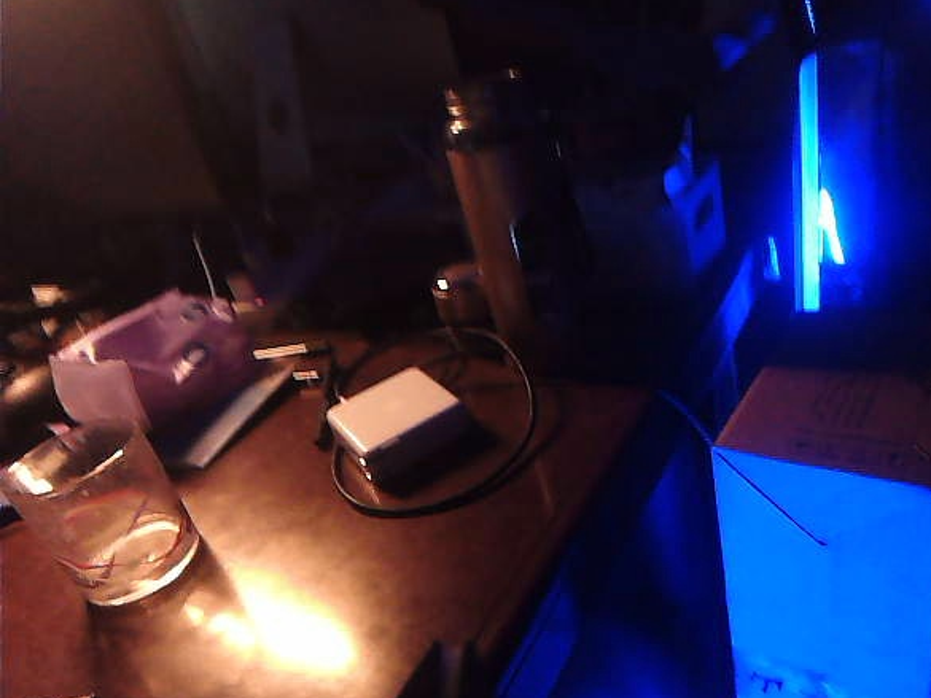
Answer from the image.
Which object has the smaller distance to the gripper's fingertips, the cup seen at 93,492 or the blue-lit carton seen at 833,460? the blue-lit carton
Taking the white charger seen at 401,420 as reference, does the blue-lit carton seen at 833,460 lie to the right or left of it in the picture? right
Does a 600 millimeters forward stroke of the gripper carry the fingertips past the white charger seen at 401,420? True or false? true
